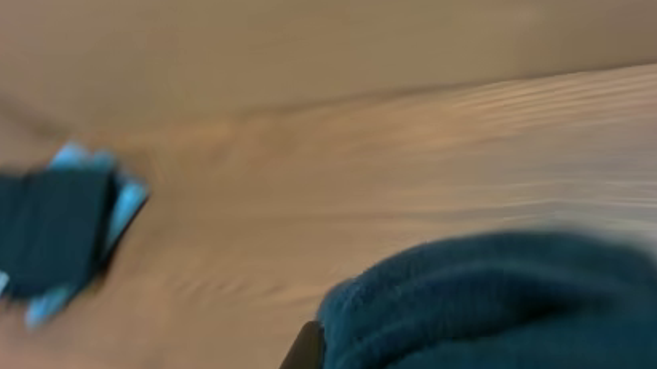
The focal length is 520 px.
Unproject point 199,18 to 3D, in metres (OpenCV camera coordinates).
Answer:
(-0.149, -0.193, 0.596)

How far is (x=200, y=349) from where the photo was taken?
63.0 centimetres

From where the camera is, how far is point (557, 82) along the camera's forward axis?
1.829 ft

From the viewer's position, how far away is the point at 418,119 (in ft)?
2.048

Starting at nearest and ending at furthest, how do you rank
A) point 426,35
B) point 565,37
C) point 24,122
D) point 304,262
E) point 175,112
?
point 565,37 → point 426,35 → point 304,262 → point 175,112 → point 24,122

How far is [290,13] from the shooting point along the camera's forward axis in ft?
1.834

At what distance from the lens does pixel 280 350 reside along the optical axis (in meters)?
0.578

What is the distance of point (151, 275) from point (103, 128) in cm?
33.7

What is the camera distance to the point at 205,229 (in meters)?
0.711

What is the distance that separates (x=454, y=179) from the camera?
0.567 metres

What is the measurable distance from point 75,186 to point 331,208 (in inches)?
15.28

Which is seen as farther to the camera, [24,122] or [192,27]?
[24,122]

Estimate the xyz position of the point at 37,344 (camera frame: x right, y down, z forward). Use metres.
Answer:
(-0.420, 0.230, 0.769)

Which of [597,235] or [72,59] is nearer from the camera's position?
[597,235]

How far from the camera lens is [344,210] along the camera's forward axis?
2.030 ft

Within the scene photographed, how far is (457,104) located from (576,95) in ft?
0.424

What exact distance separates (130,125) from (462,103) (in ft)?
1.885

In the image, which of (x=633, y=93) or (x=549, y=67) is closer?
(x=633, y=93)

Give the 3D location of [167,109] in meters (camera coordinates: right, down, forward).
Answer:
(-0.250, -0.118, 0.811)

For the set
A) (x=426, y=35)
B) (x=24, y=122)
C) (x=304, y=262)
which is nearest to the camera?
(x=426, y=35)

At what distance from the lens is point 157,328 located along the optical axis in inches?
26.61

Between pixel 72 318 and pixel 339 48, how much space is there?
1.766ft

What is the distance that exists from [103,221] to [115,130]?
23.1 cm
